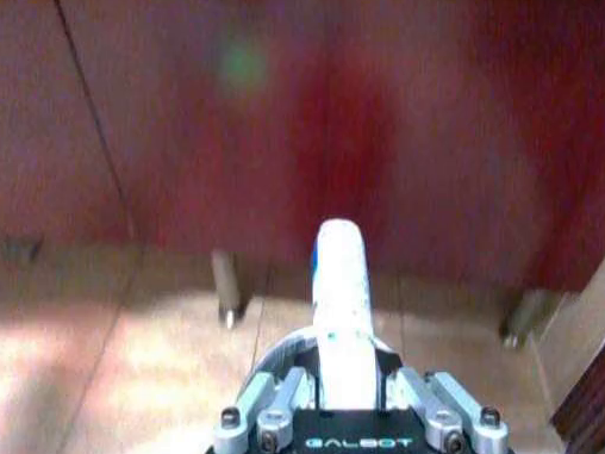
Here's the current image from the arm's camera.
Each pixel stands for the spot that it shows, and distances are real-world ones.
The Euclidean distance from the spot at pixel (272, 136) to the spot at pixel (206, 435) measures 421 mm.
Along the camera's viewing axis, the spot at pixel (195, 440) is 683 mm out.
Along the camera's viewing axis, the spot at pixel (510, 283) is 628 mm out.
The camera sees the spot at pixel (272, 136) at a depth of 529 mm.
